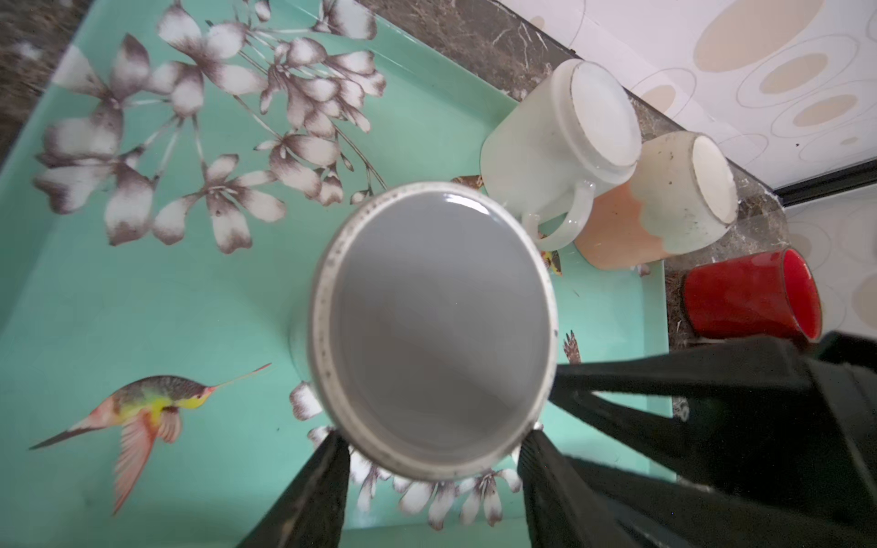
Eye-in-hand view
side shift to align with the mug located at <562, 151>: 8.0 cm to the right.
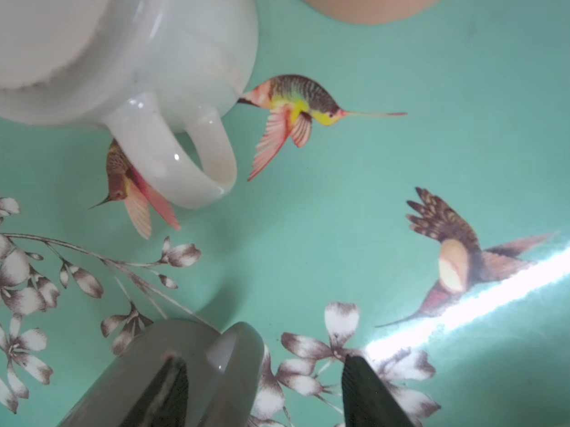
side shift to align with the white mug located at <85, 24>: 3.9 cm to the left.
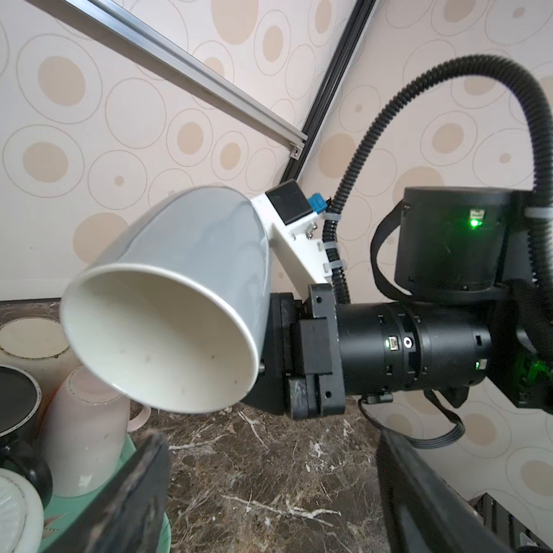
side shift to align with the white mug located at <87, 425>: 16.7 cm to the left.
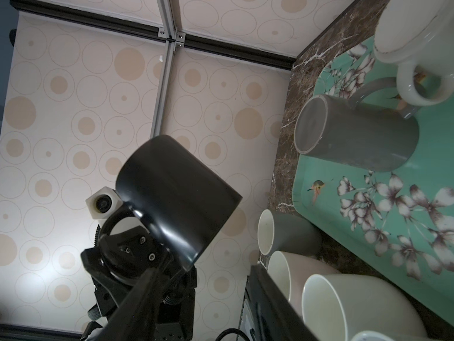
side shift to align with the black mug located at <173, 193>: 2.5 cm to the left.
